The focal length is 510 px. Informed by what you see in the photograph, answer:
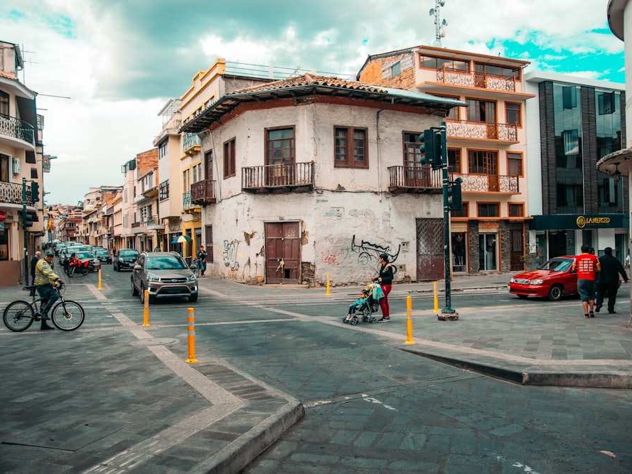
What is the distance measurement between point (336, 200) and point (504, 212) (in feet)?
45.5

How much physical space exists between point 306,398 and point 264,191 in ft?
58.0

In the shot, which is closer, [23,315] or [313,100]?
[23,315]

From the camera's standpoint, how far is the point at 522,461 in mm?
4390

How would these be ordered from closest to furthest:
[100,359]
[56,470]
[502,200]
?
[56,470]
[100,359]
[502,200]

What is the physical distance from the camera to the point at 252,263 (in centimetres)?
2376

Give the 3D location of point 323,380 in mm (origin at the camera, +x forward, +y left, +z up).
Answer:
(7152, -110, -2006)

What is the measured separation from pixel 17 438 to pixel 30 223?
2047 centimetres

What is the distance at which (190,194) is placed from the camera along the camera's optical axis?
33.9 metres

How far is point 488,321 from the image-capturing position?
1198 centimetres

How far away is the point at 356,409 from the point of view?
5846mm

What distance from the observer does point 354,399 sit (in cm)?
623

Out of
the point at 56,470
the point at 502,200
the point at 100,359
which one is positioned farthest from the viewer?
the point at 502,200

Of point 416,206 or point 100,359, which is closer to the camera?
point 100,359

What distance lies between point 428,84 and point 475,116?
415cm

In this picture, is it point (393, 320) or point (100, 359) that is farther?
point (393, 320)

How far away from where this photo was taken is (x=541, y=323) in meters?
11.5

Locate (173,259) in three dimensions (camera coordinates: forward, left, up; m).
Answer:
(18.79, 5.24, -0.81)

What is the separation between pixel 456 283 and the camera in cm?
2528

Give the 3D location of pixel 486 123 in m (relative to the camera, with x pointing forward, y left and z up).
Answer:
(31.04, -10.36, 6.91)

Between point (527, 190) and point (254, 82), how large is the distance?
1830cm

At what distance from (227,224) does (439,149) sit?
15.6m

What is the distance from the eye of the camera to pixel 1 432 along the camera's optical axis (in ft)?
16.3
